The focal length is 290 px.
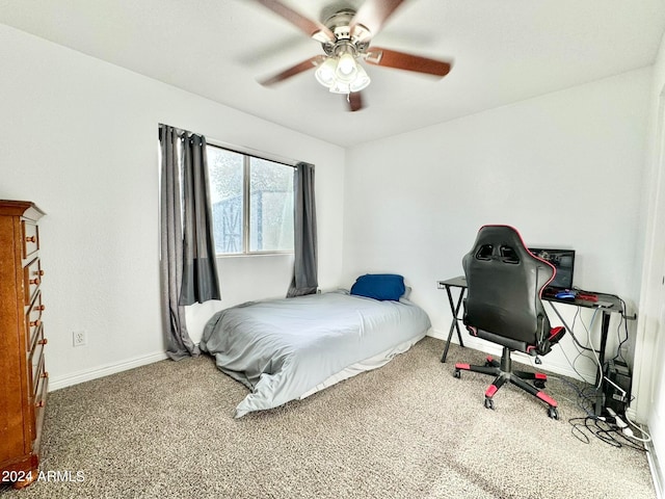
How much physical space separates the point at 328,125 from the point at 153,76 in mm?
1687

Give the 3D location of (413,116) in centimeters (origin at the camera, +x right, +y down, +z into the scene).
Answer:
(83, -137, 298)

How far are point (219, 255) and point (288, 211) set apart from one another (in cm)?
102

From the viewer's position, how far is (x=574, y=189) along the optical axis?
235 cm

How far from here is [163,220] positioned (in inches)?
95.4

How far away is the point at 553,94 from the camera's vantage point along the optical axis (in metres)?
2.43

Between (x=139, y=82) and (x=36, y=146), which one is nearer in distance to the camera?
(x=36, y=146)

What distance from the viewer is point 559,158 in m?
2.41

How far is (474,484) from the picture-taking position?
132 centimetres

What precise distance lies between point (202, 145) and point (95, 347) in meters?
1.84

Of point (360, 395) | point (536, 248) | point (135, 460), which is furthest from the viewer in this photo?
point (536, 248)

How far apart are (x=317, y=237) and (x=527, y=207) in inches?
90.4

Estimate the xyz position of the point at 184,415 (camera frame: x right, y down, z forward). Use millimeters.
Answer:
(-905, 1013, 1770)

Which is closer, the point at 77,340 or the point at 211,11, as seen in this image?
the point at 211,11

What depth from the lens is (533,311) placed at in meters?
1.80

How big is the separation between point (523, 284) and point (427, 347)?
54.1 inches

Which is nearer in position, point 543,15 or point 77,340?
point 543,15

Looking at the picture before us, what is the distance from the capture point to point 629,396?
5.90 ft

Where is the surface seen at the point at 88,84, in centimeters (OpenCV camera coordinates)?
(-176, -119, 209)

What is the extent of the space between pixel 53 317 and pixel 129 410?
0.88 metres

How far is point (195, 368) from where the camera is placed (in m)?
2.38

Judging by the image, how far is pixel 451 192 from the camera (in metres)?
3.05

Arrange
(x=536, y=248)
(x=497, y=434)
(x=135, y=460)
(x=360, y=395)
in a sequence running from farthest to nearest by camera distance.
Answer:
1. (x=536, y=248)
2. (x=360, y=395)
3. (x=497, y=434)
4. (x=135, y=460)
